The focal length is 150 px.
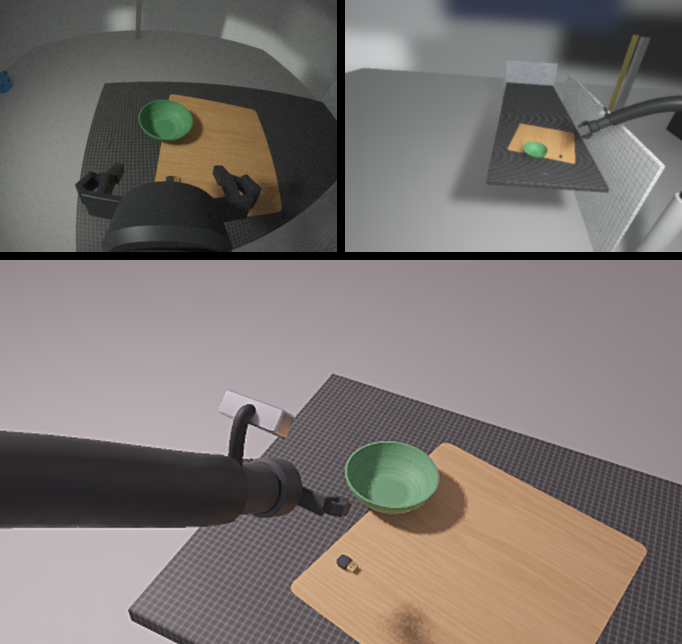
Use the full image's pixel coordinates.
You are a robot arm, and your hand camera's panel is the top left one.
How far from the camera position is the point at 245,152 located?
15.21 inches

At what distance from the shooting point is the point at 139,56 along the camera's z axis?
2.369 metres

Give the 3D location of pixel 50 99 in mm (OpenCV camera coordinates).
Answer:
(-1567, -346, 1486)

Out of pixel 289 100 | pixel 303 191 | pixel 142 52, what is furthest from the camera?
pixel 142 52

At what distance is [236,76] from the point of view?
229.6 cm

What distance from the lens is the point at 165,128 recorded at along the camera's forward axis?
41.1cm

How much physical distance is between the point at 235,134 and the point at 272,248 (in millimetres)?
605

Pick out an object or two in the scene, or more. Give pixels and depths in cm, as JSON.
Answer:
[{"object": "plug", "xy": [171, 178], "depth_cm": 31.1}, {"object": "bowl", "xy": [165, 120], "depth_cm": 43.0}]

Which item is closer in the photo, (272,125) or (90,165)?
(90,165)

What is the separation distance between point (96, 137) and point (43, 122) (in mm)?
1504

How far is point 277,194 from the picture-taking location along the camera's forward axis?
300 mm

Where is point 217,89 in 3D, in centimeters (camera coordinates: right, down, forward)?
(20.4, -15.4, 58.0)

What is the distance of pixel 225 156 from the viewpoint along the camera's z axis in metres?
0.372

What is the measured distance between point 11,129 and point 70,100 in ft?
3.177

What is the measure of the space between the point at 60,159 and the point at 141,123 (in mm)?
1143

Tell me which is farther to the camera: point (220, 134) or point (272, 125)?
point (272, 125)

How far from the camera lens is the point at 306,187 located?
30.7 cm

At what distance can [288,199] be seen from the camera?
0.945ft
